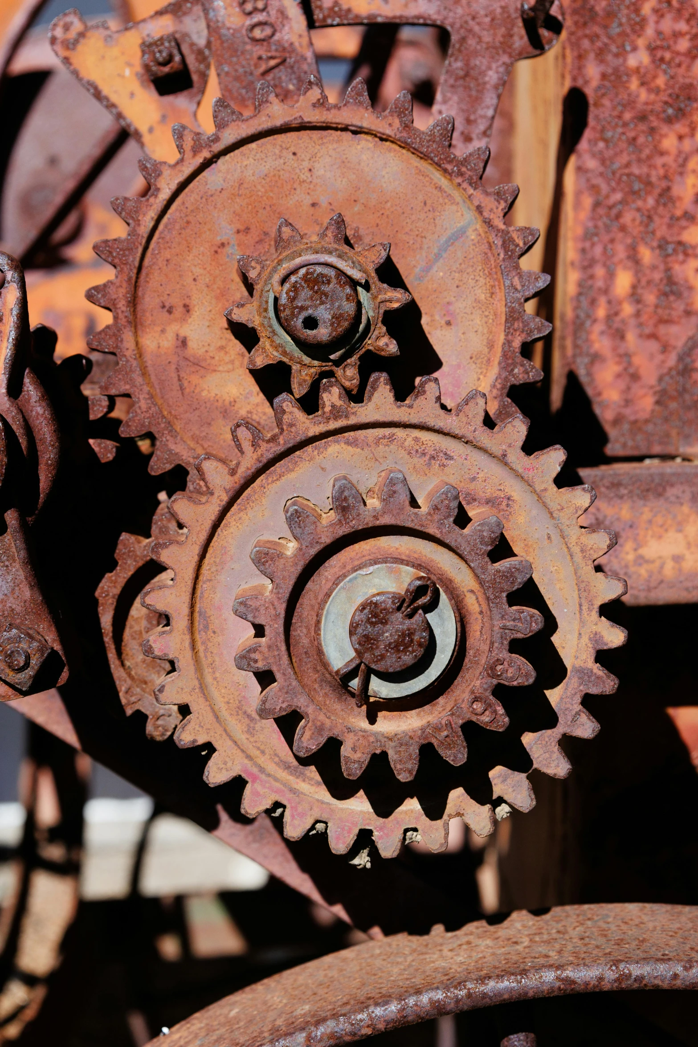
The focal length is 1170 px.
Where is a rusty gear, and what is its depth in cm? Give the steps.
Position in the image: (261, 513)
Endpoints: (206, 777), (524, 421)
Size in pixels = √((524 - 206)² + (777 - 421)²) = 477 px
Physical size ≈ 17.7 cm
Distance = focal length × physical size / size in pixels = 1170 × 17.7 / 477 = 43.4 cm
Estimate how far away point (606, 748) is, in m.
0.522
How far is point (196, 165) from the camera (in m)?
0.442
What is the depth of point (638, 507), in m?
0.474
